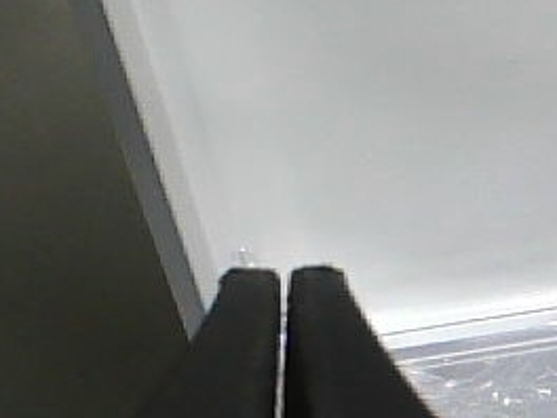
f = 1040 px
At what distance from the camera does point (24, 245) appear? (Unit: centimeters) No need to be exact. Say it as you would aloud. one hundred eighty centimetres
Give me the depth of point (465, 172). (Unit: centimeters) No need to be exact. Say it as you would aloud. fifty-two centimetres
Camera distance of point (452, 353)? (Unit: centimeters) No need to be exact. Say it as you would aloud. fifty-five centimetres
Camera-to-point (296, 309) range? (Unit: centimeters) No need to be exact. Say it as you would aloud. eleven centimetres
How much distance separates the camera from point (494, 364)? (Unit: centimeters) No need to be exact. Say it as you would aloud. fifty-six centimetres
Okay, point (233, 414) versus point (144, 184): which one's closer to the camera? point (233, 414)
